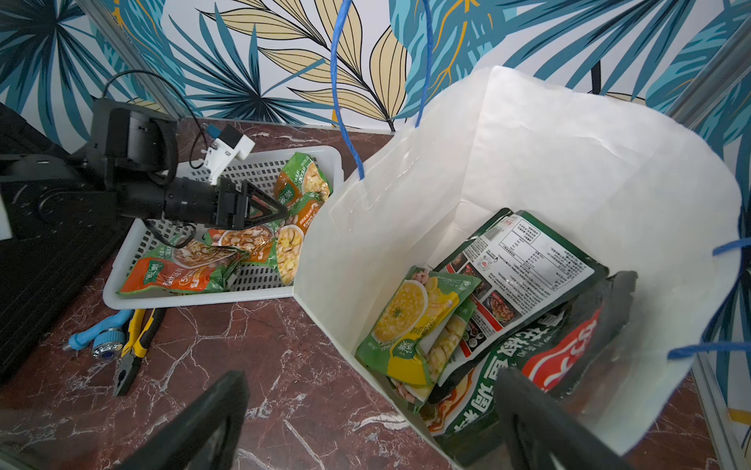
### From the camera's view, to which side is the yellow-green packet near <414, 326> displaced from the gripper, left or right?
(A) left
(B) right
(B) right

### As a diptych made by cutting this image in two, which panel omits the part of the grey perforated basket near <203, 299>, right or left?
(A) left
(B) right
(B) right

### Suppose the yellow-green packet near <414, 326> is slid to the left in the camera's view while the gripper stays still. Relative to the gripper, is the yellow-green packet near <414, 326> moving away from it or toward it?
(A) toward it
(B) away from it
(A) toward it

